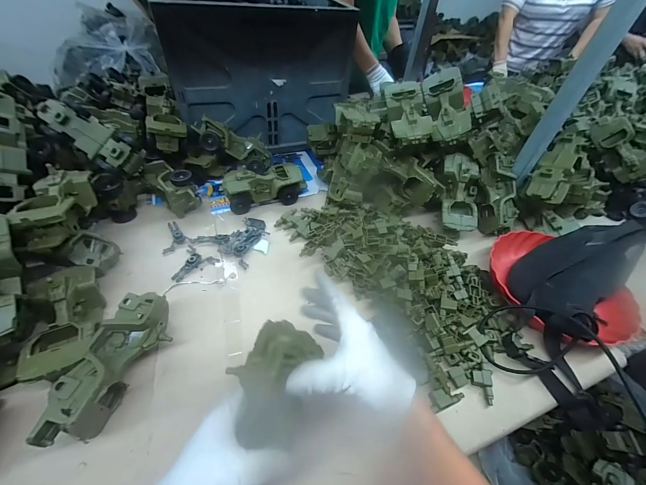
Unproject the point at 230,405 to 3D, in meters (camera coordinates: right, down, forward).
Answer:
(-0.094, 0.166, 0.285)

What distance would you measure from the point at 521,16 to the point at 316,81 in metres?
1.493

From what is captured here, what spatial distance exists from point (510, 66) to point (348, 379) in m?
2.051

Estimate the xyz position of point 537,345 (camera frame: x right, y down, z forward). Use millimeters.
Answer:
(367, 177, 478)

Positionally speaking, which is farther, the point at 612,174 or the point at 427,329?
the point at 612,174

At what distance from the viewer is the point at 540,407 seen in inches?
16.43

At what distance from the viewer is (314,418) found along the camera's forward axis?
1.179 ft

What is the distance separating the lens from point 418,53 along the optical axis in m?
0.796

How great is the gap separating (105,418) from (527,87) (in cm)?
105.4

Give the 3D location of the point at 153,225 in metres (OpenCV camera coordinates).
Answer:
(-0.348, -0.034, 0.573)

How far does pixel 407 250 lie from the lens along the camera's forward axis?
0.519 m

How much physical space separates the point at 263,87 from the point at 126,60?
1177 mm

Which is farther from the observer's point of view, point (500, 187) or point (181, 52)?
point (500, 187)

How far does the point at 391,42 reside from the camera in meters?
1.129

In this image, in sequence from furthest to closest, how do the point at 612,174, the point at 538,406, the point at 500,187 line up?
the point at 612,174 > the point at 500,187 > the point at 538,406

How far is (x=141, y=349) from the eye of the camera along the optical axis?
1.255 feet

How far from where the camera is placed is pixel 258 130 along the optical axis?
29.16 inches

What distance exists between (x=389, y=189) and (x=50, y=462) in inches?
25.87

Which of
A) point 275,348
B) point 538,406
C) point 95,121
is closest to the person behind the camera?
point 275,348

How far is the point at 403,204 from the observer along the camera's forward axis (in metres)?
0.608

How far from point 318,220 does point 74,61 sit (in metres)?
1.567

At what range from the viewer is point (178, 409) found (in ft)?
1.221

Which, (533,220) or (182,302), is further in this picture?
(533,220)
